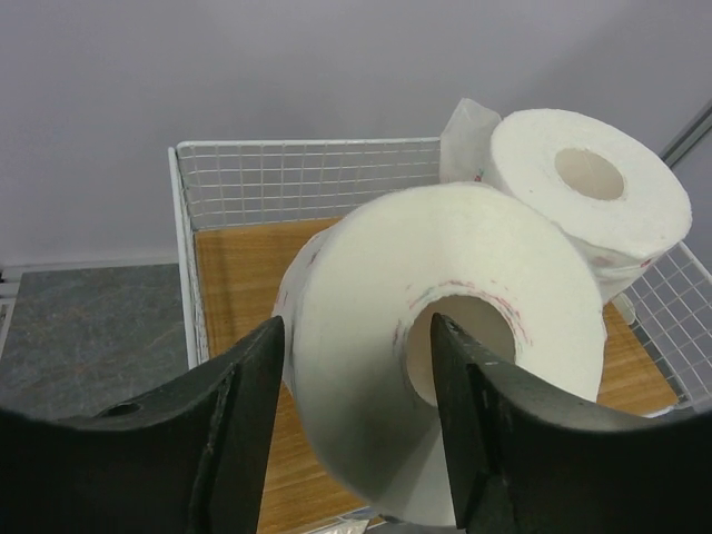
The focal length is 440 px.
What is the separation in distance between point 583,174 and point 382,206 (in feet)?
0.49

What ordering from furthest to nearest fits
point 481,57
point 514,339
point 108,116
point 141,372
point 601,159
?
point 141,372 → point 481,57 → point 108,116 → point 601,159 → point 514,339

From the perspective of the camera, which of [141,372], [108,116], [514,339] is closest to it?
[514,339]

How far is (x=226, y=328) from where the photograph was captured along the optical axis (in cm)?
25.9

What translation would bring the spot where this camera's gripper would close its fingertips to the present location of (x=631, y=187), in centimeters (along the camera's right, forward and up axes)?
(13.9, 7.1, 6.0)

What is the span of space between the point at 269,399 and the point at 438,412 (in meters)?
0.05

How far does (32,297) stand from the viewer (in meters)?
0.67

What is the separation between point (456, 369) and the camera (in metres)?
0.11

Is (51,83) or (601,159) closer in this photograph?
(601,159)

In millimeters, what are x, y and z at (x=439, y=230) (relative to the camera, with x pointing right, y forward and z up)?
(26, 143, 12)

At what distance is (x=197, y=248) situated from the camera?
287 mm

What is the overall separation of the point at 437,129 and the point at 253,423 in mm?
632

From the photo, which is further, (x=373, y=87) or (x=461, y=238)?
(x=373, y=87)

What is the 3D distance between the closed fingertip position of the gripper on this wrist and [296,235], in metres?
0.17

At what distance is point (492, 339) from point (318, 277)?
6.2 centimetres

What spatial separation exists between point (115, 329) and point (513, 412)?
2.365 ft

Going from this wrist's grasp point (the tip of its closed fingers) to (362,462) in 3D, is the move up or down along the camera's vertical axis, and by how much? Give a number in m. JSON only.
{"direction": "down", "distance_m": 0.042}

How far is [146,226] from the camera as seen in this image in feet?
2.28

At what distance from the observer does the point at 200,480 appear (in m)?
0.07

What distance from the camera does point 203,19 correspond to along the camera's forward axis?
46.5 cm

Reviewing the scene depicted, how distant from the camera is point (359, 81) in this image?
1.870 feet

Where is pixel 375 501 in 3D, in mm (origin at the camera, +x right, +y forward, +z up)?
(4, 136, -73)

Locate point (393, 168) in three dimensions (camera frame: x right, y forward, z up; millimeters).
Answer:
(51, 716, 165)

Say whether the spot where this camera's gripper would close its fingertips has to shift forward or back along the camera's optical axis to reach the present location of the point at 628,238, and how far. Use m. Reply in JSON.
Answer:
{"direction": "forward", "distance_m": 0.048}

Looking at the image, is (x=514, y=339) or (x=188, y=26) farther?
(x=188, y=26)

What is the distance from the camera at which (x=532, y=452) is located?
0.06 meters

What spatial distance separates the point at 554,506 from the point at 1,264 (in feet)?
2.87
